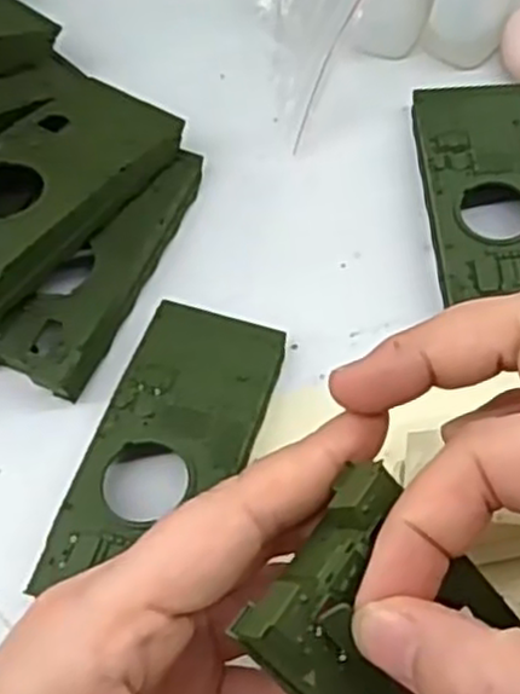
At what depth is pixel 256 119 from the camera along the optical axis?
0.35 m

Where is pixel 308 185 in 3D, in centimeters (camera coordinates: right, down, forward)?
(2.0, -6.2, 33.3)

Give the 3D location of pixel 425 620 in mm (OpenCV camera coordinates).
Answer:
(30, 50, 151)

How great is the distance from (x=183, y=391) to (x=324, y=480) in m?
0.10

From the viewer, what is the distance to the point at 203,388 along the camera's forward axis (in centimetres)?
28.1

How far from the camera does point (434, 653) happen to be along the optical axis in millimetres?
146

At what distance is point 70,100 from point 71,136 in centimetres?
2.1

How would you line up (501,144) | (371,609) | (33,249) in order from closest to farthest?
(371,609), (33,249), (501,144)

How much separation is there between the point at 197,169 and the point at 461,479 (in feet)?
0.66

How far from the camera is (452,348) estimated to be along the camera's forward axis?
182 mm

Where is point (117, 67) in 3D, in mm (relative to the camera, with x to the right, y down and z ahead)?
(-56, -113, 363)

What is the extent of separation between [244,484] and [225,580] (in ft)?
0.07

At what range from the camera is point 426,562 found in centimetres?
16.2

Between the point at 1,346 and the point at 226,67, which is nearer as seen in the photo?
the point at 1,346

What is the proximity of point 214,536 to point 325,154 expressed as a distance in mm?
204

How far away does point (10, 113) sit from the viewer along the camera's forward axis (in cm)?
31.8

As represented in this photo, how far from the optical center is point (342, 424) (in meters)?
0.19

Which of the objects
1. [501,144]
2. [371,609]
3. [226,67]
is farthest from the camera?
[226,67]

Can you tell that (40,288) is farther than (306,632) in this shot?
Yes

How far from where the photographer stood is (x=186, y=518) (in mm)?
175

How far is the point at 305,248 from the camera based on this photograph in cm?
32.1

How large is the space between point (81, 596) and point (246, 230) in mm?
185
